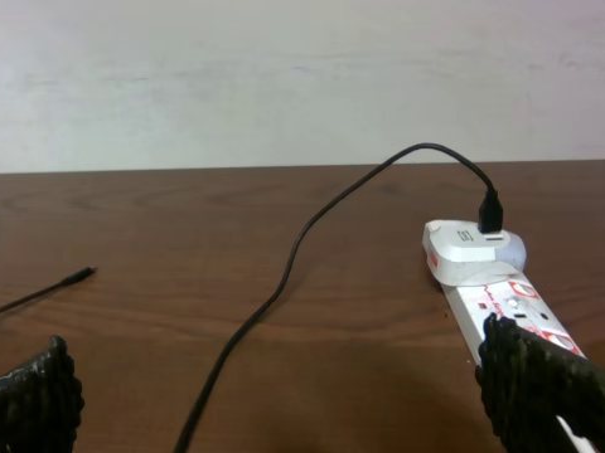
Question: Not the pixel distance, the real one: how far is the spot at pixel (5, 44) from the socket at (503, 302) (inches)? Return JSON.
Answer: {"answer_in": 27.0}

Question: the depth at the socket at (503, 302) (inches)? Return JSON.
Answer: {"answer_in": 12.7}

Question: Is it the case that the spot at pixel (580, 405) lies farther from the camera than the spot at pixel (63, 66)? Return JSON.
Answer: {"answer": false}

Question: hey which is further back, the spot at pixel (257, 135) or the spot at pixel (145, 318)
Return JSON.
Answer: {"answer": "spot at pixel (257, 135)"}

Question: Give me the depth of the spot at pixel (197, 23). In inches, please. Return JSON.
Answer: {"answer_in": 20.6}

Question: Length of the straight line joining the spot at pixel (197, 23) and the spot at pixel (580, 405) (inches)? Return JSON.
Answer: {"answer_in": 22.5}

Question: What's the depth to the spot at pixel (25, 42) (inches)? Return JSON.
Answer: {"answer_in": 21.1}

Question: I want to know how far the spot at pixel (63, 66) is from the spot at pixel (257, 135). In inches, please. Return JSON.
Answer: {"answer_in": 11.6}

